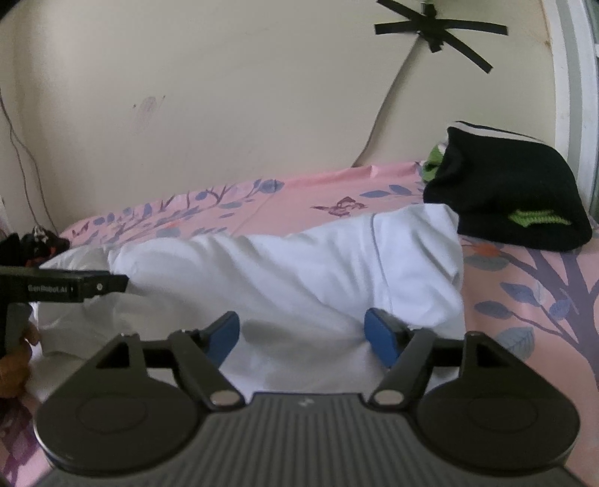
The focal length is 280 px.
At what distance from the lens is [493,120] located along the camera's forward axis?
0.372 meters

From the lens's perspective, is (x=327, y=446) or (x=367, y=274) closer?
(x=327, y=446)

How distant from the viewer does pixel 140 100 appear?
1.429 ft

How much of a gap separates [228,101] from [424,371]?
0.496 m

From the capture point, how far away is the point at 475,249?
226mm

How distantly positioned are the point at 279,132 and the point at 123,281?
35.2 centimetres

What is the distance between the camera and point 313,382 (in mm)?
145

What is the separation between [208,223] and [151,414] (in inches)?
15.21

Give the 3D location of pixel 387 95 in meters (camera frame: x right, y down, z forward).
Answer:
(0.128, -0.246, 0.390)

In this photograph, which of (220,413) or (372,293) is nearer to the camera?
(220,413)

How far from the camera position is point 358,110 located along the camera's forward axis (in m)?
0.412

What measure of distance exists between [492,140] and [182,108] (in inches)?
20.25

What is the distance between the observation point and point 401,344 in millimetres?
95

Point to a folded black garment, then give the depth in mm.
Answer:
(513, 199), 217 mm

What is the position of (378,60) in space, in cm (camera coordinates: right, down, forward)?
(11.2, -29.8, 36.2)

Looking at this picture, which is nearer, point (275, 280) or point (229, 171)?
point (275, 280)

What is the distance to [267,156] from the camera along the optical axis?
0.477 metres

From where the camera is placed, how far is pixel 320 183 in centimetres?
47.0
